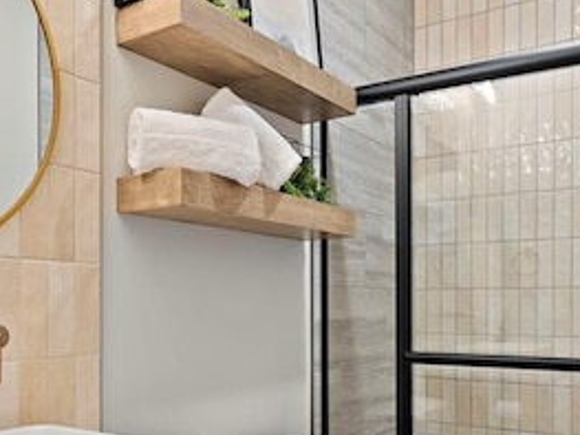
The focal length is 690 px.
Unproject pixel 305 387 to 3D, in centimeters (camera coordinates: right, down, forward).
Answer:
(5, 55, 217)

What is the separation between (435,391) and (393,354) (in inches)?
6.8

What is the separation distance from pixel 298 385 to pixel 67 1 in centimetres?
127

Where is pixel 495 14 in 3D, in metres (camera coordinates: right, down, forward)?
(0.87, -0.84, 3.09)

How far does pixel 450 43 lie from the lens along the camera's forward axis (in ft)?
10.5

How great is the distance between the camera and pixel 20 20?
1.36 m

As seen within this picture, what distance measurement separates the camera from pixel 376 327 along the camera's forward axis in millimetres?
2241

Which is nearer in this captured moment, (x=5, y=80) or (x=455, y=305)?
(x=5, y=80)

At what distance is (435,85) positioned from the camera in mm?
2138

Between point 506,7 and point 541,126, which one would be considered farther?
point 506,7

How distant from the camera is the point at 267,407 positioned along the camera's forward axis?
6.51ft

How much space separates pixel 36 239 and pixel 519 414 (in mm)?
1469

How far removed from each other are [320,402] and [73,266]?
108cm

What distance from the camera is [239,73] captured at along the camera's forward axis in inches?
70.9

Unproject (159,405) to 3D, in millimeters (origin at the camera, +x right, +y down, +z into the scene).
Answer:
(-310, 448, 1597)

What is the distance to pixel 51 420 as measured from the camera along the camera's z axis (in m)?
1.31

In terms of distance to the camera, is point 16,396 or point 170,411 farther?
point 170,411

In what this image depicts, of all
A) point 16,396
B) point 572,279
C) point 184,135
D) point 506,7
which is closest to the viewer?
point 16,396

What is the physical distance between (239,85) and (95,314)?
0.76 m

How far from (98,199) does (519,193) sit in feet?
4.12

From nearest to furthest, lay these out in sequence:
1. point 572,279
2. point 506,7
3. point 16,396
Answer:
1. point 16,396
2. point 572,279
3. point 506,7

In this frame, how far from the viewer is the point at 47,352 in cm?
132

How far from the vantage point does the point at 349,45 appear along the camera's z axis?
260cm
